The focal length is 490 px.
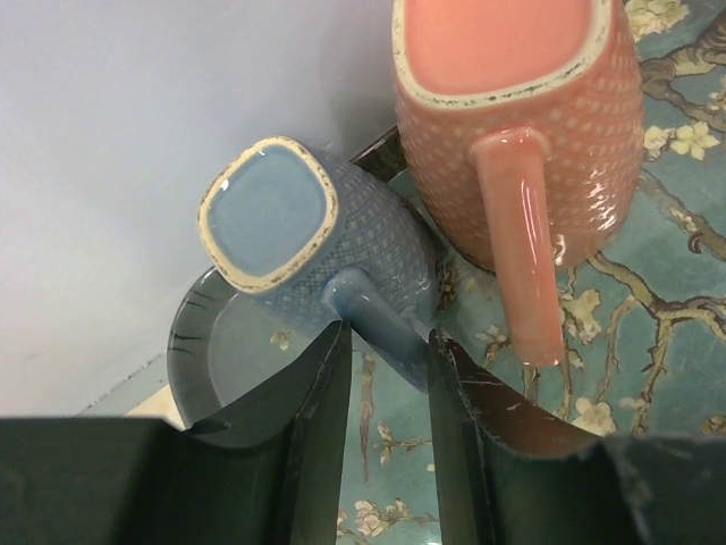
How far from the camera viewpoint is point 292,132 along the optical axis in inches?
7.57

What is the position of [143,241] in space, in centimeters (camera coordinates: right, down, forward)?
(-8.9, -1.3, 20.3)

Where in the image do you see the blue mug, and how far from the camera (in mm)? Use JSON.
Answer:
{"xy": [272, 221], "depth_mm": 141}

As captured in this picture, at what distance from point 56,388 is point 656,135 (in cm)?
30.6

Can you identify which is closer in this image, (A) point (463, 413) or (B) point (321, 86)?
(A) point (463, 413)

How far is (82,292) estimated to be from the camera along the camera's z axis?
210 mm

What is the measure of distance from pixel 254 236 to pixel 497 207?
6.9cm

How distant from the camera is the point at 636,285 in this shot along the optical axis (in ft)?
0.590

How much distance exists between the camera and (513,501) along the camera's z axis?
0.051 meters

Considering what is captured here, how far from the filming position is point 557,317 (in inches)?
5.18

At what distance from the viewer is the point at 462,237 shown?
0.557 ft

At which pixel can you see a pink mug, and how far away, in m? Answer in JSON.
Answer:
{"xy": [515, 102], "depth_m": 0.105}

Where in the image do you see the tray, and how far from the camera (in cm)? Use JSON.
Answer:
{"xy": [714, 227], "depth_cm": 17.4}

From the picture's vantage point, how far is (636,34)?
0.650 feet

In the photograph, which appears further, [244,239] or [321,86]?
[321,86]

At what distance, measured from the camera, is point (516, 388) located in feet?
0.621

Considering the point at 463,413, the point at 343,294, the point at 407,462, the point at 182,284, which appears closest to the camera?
the point at 463,413

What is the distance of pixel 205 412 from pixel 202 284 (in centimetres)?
6.0

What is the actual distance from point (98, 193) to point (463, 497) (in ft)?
0.510

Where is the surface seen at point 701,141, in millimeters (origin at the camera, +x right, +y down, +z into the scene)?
(130, -50, 181)
